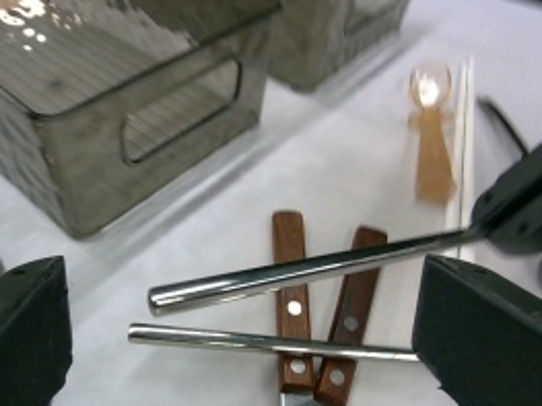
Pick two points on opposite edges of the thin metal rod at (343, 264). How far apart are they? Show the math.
Real size ~ 12.2 cm
Opposite edges: (148, 302), (480, 238)
Size in pixels = sqrt((480 - 148)**2 + (302 - 238)**2) = 338 px
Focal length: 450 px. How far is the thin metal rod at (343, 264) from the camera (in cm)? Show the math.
Distance from the camera = focal length * real size / size in pixels = 450 * 12.2 / 338 = 16.2 cm
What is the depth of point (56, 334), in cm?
8.9
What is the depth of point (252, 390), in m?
0.19
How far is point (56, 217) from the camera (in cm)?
22.9
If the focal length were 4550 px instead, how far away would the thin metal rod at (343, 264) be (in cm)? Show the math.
Distance from the camera = focal length * real size / size in pixels = 4550 * 12.2 / 338 = 164.2 cm
